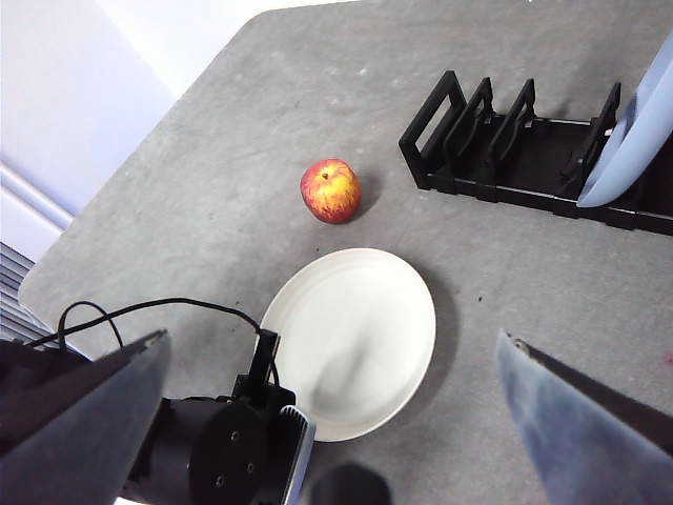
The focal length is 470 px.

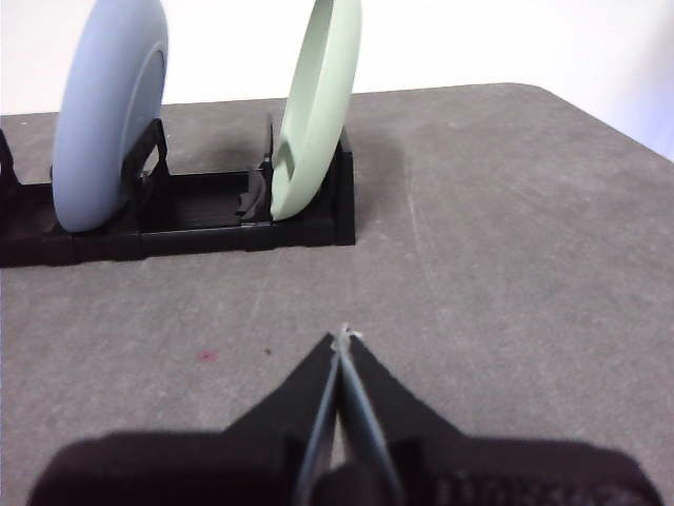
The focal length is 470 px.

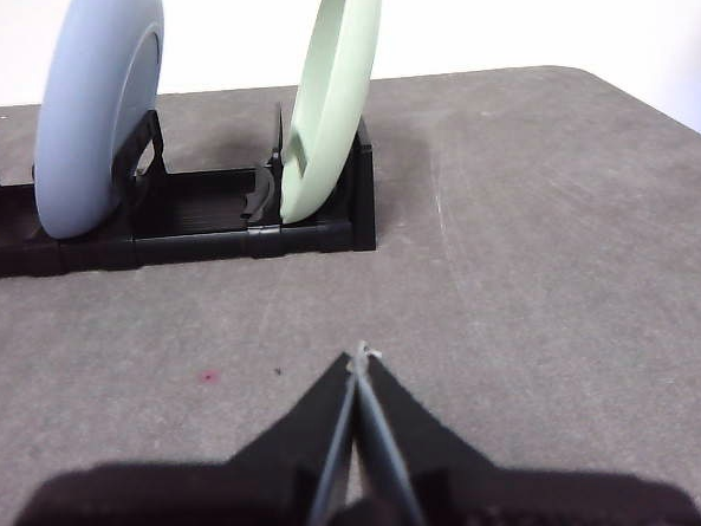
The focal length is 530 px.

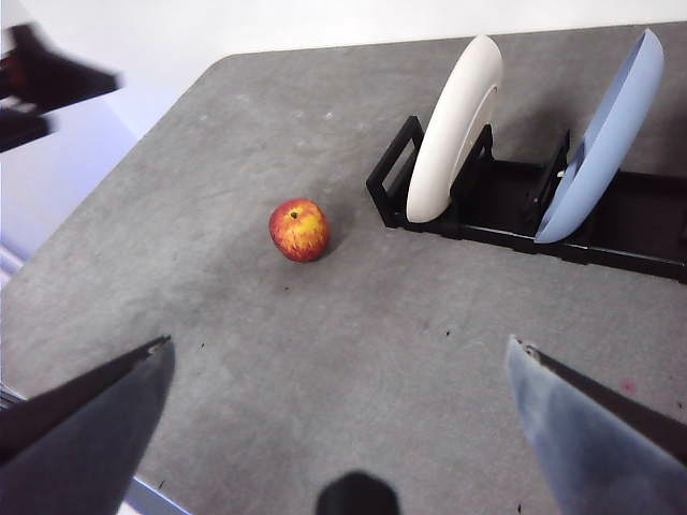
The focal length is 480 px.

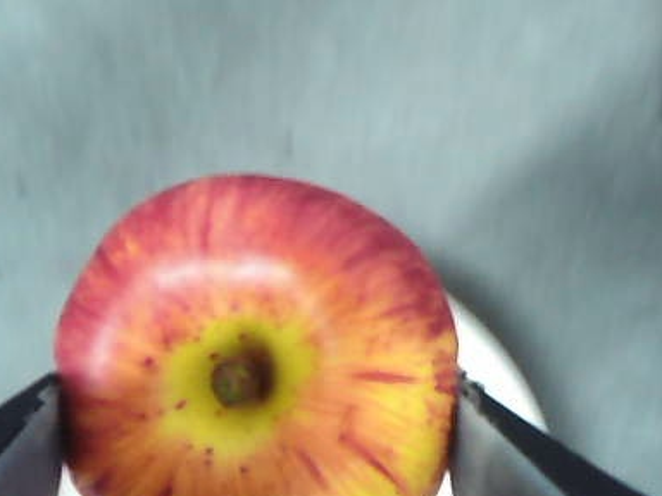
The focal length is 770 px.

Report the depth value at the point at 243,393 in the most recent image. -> 0.114 meters
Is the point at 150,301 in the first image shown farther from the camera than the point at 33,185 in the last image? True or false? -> True
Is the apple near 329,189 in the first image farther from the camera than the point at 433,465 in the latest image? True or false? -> True
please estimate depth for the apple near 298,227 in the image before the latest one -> 0.566 meters
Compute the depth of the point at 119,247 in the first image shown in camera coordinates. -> 0.772 meters
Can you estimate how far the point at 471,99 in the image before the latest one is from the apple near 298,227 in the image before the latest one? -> 0.243 meters
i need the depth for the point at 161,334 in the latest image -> 0.114 meters
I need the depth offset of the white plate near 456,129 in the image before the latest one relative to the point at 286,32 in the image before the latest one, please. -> -0.546 meters
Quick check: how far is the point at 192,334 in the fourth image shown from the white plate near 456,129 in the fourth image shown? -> 0.404 meters
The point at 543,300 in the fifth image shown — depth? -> 0.309 meters
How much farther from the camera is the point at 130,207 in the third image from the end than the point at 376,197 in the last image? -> 0.055 meters
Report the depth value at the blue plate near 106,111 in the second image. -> 0.295 meters
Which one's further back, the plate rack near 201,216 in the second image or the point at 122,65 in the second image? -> The plate rack near 201,216 in the second image
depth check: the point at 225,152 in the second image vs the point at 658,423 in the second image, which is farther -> The point at 225,152 in the second image
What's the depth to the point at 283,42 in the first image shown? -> 0.930 meters
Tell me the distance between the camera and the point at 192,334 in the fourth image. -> 0.609 meters
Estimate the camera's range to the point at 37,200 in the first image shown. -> 1.411 meters
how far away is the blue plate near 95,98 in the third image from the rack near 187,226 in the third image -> 0.134 meters
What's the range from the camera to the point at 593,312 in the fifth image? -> 0.307 meters
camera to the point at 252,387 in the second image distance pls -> 0.269 meters
